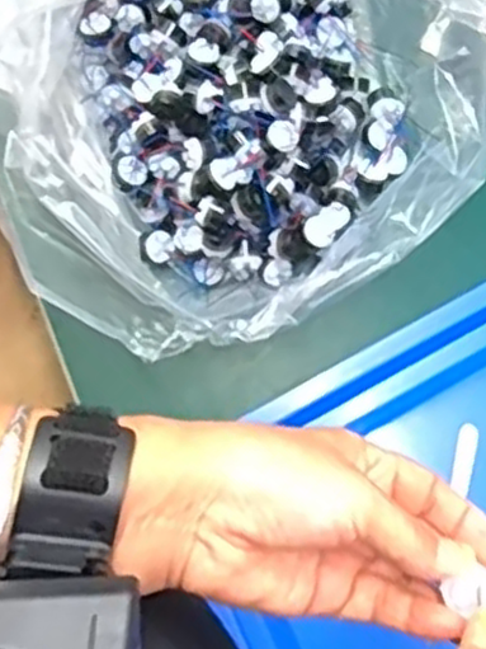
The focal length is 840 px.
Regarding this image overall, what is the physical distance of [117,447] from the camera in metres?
0.320

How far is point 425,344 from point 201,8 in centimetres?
27.8

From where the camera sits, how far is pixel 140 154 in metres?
0.567

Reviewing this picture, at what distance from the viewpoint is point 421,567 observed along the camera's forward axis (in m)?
0.347

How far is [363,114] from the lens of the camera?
0.588 meters

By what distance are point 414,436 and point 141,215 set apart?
0.237 metres

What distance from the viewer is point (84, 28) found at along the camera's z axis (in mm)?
562

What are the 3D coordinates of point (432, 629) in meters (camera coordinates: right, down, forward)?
(0.076, 0.116, 0.359)

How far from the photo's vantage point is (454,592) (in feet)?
1.188

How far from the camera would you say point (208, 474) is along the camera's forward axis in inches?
12.91

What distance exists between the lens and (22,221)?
1.893 feet

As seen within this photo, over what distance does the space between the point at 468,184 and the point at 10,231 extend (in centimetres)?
29.7

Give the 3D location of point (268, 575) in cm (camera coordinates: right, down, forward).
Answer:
(1.1, 9.1, 34.5)

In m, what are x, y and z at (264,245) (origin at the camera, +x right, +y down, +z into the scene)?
(0.015, -0.055, 0.573)

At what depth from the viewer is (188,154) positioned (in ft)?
1.805

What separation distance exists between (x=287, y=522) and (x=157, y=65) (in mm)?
351

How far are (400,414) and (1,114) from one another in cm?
33.4
